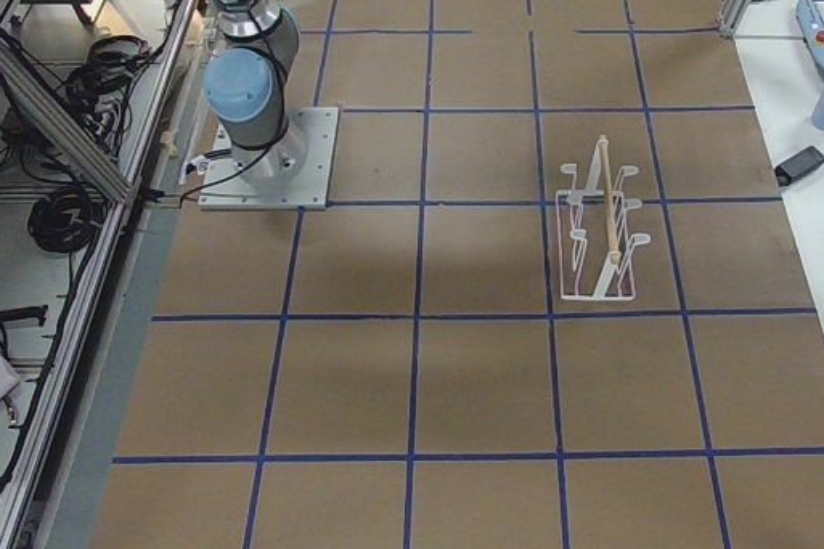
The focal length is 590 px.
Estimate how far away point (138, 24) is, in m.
2.380
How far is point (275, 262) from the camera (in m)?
1.118
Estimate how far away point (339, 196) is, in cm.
119.0
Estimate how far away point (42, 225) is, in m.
1.875
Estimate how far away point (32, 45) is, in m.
2.339
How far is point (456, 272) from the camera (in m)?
1.105
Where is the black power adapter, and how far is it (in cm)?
(810, 156), 130.0 cm
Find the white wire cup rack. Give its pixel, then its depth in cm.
(596, 249), 111.2 cm
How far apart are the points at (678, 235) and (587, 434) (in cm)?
42.3
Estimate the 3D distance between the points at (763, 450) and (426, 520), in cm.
54.3
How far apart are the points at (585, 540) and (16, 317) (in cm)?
178.4
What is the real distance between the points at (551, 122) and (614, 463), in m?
0.692
